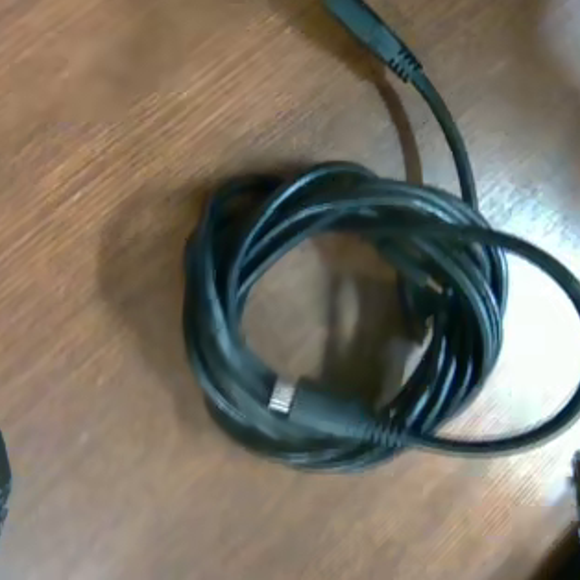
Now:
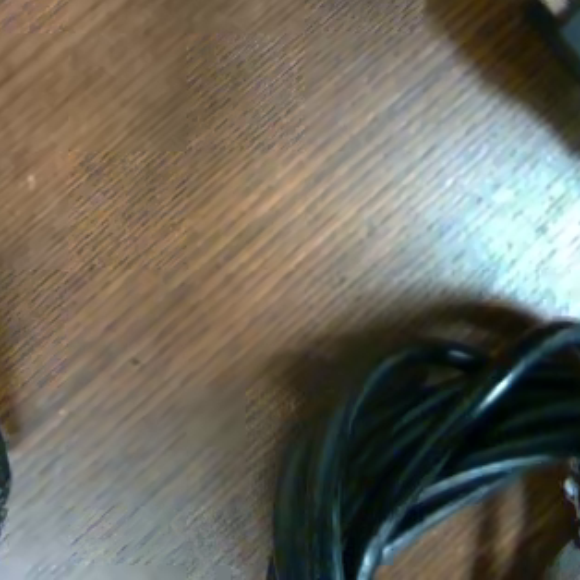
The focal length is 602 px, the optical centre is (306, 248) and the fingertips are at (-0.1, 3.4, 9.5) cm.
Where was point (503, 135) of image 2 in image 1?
[317, 67]
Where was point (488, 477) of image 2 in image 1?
[300, 224]
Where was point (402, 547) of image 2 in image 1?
[258, 284]
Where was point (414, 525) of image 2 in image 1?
[261, 263]
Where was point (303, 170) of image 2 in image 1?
[203, 78]
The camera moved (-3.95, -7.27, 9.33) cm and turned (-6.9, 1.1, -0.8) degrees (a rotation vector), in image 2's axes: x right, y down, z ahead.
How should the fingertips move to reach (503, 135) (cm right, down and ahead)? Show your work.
In image 1: (317, 67)
Lens distortion: small
Without the rotation = (317, 67) rotated by (6.9, -1.1, 0.8) degrees = (309, -15)
Disparity in x = 309 - 503 = -194 px
Pixels from centre = 309 - 306 = 3 px
Depth = (focal length * move right - pixels from centre * move ahead) / disparity = (602 * (-3.95) - 3 * 9.33) / (-194) = (-2377.9 - 27.99) / (-194) = -2405.89 / (-194) = 12.4 cm
Right of the camera = (x - centre x) * depth / focal length = (503 - 306) * 12.4 / 602 = 4.1 cm
Down from the camera = (y - centre y) * depth / focal length = (135 - 248) * 12.4 / 602 = -2.3 cm
From the fingertips = (right, down, depth) - fingertips = (4.1, -2.3, 12.4) - (-0.1, 3.4, 9.5) = (4.2, -5.7, 2.9) cm
Would the fingertips close on that exact spot? no
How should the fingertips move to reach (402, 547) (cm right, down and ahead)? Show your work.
In image 1: (258, 284)
Lens distortion: small
Without the rotation = (258, 284) rotated by (6.9, -1.1, 0.8) degrees = (246, 211)
Disparity in y = 211 - 547 = -336 px
Pixels from centre = 211 - 248 = -37 px
Depth = (focal length * move down - pixels from centre * move ahead) / disparity = (602 * (-7.27) - (-37) * 9.33) / (-336) = (-4376.54 - (-345.21)) / (-336) = -4031.33 / (-336) = 12.0 cm
Right of the camera = (x - centre x) * depth / focal length = (402 - 306) * 12.0 / 602 = 1.9 cm
Down from the camera = (y - centre y) * depth / focal length = (547 - 248) * 12.0 / 602 = 6.0 cm
From the fingertips = (right, down, depth) - fingertips = (1.9, 6.0, 12.0) - (-0.1, 3.4, 9.5) = (2.0, 2.6, 2.5) cm
Would the fingertips close on that exact spot? no
